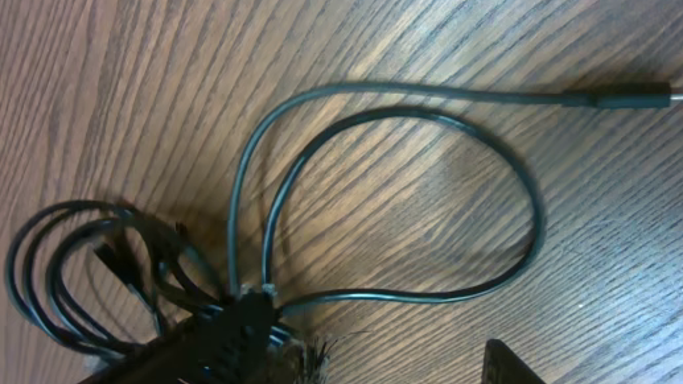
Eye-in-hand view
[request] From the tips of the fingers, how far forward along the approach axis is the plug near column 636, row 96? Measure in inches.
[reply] 3.0 inches.
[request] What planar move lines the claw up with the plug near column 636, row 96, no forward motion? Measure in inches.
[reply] Right 3.1 inches, up 1.7 inches.
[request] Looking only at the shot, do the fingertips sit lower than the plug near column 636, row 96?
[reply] Yes.
